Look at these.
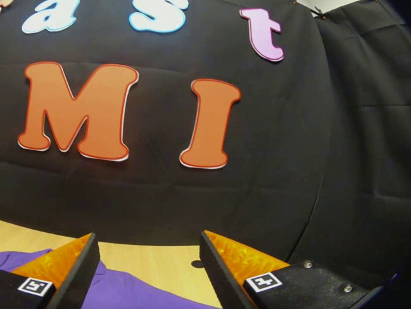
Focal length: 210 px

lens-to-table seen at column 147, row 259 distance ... 59.3 centimetres
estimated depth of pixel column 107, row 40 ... 46.1 centimetres
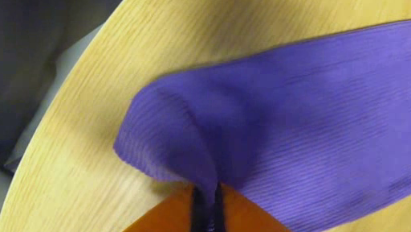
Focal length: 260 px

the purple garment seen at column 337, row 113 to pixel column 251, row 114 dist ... 5.7 centimetres
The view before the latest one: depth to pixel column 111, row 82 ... 48.5 centimetres
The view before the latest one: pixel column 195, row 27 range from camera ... 54.2 centimetres
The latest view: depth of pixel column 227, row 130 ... 14.2 centimetres
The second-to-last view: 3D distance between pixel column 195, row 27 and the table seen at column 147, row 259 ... 89.0 centimetres
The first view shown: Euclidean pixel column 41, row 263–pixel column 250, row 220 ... 80.3 centimetres
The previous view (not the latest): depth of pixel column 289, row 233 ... 86.6 centimetres
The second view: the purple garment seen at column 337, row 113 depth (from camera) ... 14.5 centimetres
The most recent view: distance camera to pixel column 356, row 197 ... 14.6 centimetres
